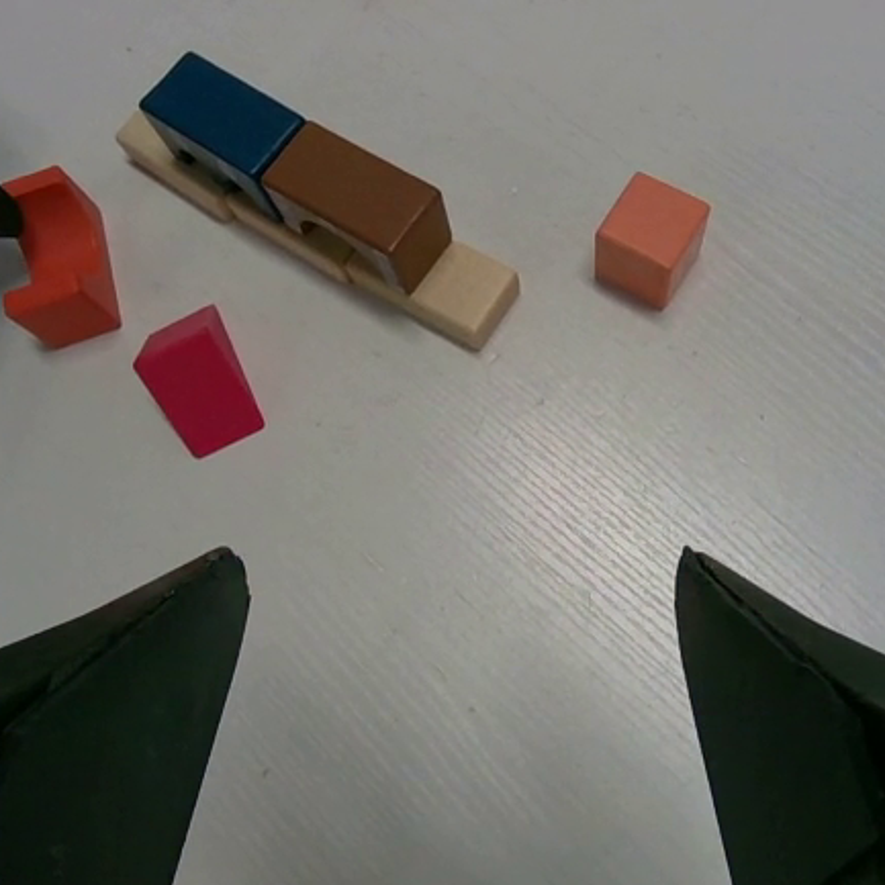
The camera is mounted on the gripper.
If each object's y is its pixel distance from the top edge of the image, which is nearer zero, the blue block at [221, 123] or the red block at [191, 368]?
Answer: the blue block
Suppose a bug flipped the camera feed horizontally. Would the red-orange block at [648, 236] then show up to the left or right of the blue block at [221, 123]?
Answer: left
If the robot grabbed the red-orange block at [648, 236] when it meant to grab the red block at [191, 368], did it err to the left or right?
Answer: right
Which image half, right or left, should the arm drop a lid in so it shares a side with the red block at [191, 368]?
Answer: left
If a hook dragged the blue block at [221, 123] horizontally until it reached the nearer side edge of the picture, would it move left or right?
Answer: left
